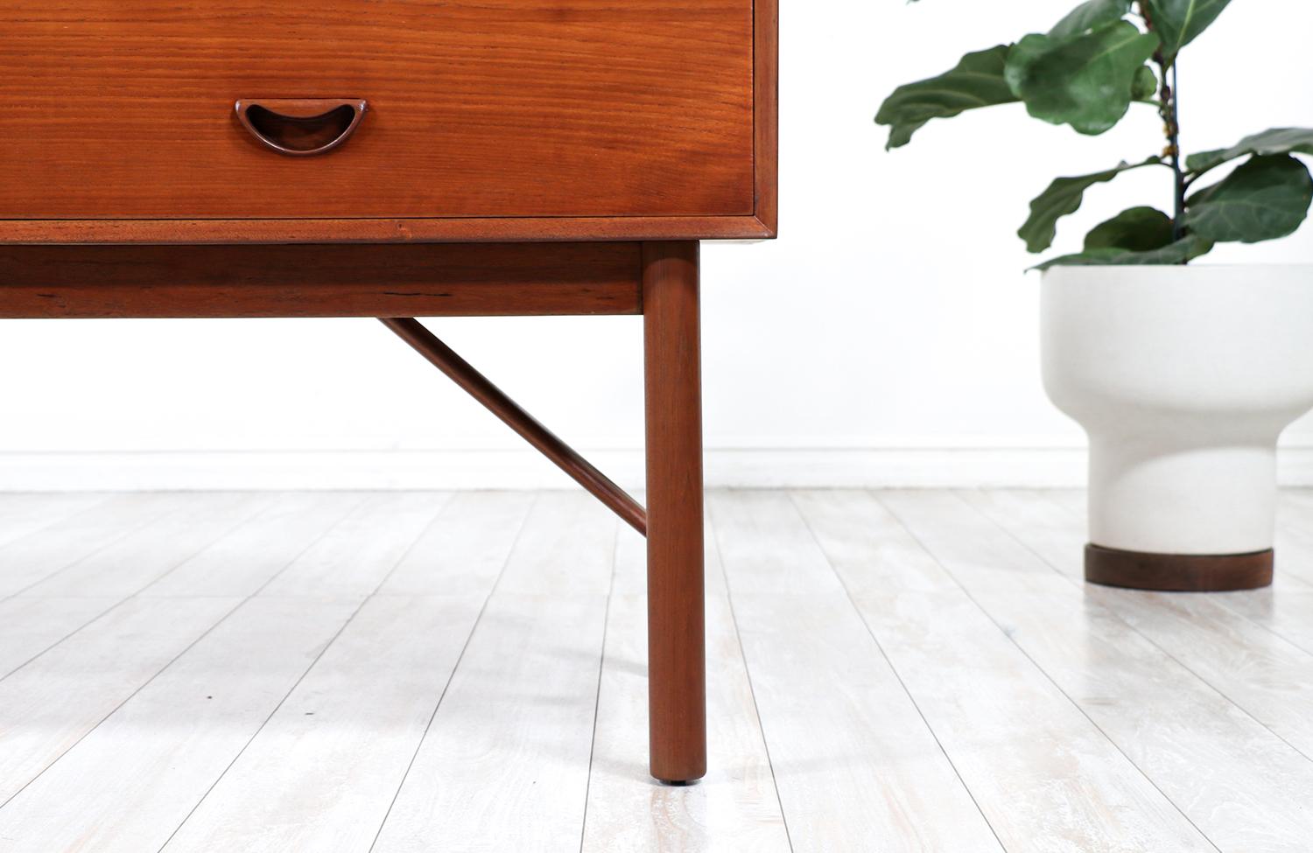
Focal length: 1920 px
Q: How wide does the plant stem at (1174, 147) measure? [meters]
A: 0.01
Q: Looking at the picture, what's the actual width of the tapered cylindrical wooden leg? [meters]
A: 0.04
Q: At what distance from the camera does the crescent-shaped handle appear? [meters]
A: 1.27
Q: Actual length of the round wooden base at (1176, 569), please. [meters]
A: 0.18
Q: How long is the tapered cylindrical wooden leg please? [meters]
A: 0.37
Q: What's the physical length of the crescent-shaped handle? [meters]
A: 0.08
